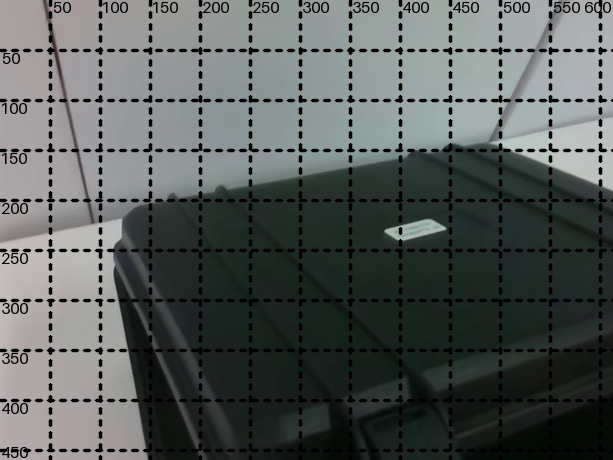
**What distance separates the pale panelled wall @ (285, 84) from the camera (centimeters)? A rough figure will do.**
Maybe 48 cm.

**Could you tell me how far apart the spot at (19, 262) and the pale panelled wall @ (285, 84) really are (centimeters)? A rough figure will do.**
Estimated: 24 cm.

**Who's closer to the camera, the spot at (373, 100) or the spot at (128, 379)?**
Going with the spot at (128, 379).

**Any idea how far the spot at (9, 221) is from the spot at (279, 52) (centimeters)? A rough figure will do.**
It's about 24 cm.

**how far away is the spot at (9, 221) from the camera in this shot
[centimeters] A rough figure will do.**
The depth is 48 cm.

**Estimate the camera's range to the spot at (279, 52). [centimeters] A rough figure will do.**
Maybe 46 cm.

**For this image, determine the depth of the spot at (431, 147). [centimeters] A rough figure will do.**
Around 61 cm.

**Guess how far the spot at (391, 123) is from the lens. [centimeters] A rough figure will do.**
The depth is 56 cm.

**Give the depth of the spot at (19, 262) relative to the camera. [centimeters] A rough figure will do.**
The depth is 48 cm.

